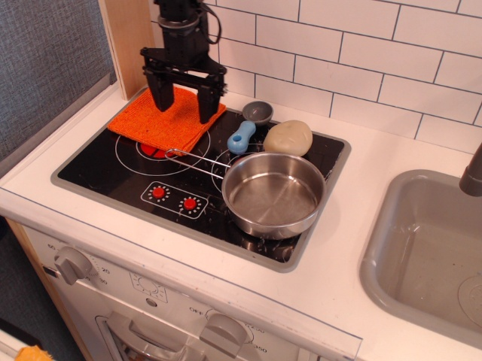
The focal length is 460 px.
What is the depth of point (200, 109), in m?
0.49
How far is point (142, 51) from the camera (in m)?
0.49
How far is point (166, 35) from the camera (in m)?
0.45
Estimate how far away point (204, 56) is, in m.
0.48
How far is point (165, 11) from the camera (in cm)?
43.3
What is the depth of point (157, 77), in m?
0.49
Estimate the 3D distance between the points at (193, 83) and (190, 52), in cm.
3.6
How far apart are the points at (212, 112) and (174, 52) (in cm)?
8.0
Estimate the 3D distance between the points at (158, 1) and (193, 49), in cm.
5.5
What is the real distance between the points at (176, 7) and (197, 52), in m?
0.06
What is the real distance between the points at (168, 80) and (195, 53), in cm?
4.8
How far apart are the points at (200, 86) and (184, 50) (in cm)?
4.0
